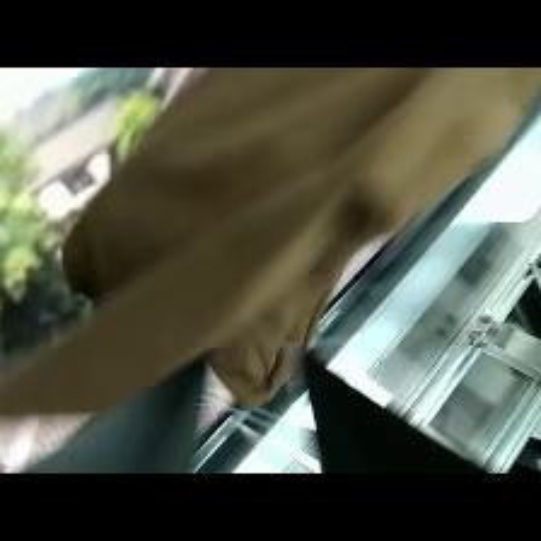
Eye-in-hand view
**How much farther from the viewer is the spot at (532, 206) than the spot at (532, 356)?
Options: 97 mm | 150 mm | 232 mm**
150 mm

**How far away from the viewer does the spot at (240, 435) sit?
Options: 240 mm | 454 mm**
454 mm

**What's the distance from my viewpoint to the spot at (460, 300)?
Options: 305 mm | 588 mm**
588 mm

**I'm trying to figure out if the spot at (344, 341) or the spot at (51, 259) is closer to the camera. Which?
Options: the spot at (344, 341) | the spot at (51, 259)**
the spot at (51, 259)

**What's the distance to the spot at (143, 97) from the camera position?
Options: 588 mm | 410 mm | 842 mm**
410 mm

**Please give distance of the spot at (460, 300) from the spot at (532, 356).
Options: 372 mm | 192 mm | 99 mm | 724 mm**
99 mm

